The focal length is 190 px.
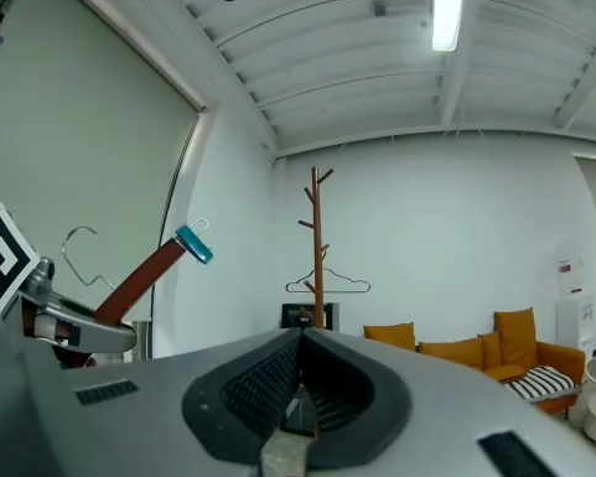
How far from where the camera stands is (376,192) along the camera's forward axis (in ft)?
5.858

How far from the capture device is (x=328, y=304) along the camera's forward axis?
1.293m

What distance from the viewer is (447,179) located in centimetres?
152.9

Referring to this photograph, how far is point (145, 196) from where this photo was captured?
0.988 m

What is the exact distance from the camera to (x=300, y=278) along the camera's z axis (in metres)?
1.845

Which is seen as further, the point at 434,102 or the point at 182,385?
the point at 434,102

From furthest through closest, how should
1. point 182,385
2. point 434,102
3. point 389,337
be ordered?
point 434,102 > point 389,337 > point 182,385

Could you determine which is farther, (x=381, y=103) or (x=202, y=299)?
(x=381, y=103)

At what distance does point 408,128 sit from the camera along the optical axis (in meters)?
1.658

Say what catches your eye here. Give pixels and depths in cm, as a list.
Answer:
- coat stand (319, 237): 79.6 cm

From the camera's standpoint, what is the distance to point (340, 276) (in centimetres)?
170.2

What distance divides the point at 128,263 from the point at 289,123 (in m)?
2.058

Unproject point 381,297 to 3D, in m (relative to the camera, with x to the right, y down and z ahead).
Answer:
(0.725, 0.520, 1.513)

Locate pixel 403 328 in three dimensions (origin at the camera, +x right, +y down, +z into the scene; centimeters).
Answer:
(82.9, 71.3, 127.3)

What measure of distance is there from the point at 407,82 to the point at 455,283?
1902 millimetres

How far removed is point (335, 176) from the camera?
2013 mm

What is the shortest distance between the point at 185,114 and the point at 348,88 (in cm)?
151.2

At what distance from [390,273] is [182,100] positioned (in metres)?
2.335
